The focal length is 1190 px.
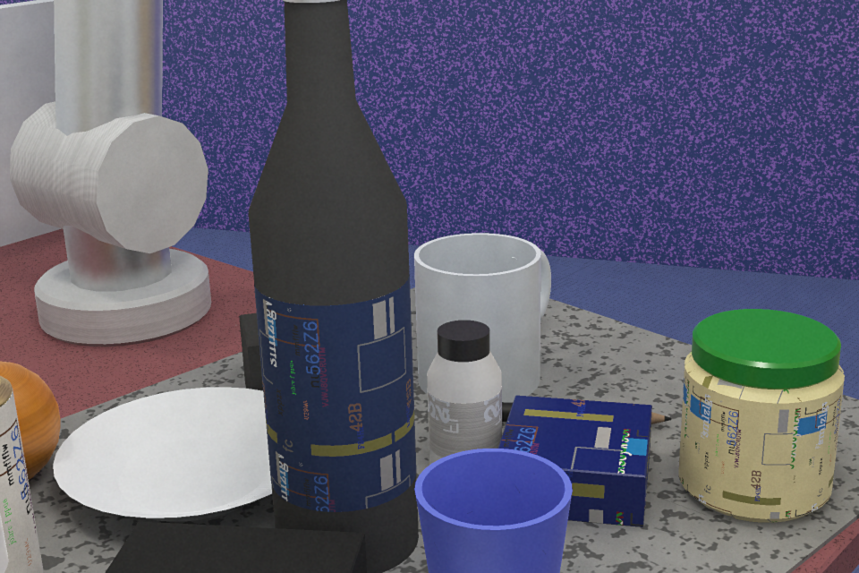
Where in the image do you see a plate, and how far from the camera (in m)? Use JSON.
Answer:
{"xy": [171, 456], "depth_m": 0.720}

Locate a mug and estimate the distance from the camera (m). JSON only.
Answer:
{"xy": [485, 301], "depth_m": 0.752}

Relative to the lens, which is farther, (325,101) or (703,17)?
(703,17)

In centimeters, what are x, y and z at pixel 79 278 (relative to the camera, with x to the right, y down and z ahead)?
(-26.7, -0.6, 90.8)

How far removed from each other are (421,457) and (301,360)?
0.179 meters

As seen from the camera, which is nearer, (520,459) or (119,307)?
(520,459)

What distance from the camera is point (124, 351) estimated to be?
88.5cm

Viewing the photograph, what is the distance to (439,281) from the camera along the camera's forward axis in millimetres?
757

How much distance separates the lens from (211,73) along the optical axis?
127.28 inches

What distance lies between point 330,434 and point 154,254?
1.272ft

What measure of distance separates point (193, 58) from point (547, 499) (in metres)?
2.879

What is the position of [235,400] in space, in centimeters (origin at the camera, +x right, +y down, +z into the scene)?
(-12.3, 7.2, 75.7)

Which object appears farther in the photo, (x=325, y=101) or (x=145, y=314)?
(x=145, y=314)

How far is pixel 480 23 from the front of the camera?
2959 millimetres

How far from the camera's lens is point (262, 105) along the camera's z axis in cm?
322.0

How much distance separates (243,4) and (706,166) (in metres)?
1.268

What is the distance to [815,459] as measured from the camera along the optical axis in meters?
0.628

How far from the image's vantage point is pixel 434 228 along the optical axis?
10.485 ft

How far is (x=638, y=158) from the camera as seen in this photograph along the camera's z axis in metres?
2.959
